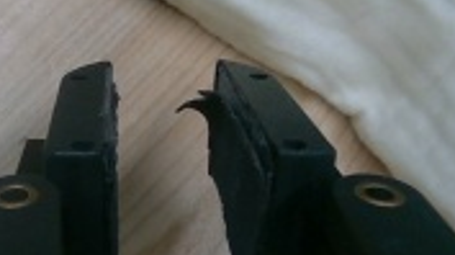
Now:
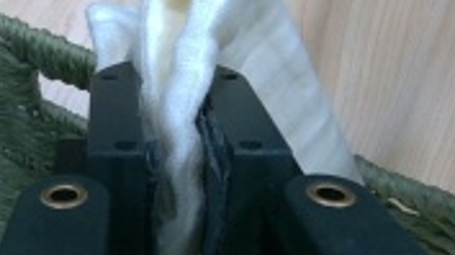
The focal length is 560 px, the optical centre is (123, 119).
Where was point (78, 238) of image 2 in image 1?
on the gripper
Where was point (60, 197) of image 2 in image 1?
on the gripper
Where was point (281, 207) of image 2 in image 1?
on the gripper
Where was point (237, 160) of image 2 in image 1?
on the gripper
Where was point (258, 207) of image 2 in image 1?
on the gripper
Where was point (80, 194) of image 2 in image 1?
on the gripper
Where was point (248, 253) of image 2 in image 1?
on the gripper
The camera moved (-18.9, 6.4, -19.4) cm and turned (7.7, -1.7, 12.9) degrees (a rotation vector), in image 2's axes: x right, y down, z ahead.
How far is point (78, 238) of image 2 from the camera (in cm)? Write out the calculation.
Same point in image 1: it moves with the camera, so can't triangulate
Depth ≈ 6.9 cm
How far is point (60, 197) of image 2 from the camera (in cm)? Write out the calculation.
Same point in image 1: it moves with the camera, so can't triangulate
Depth ≈ 7.9 cm
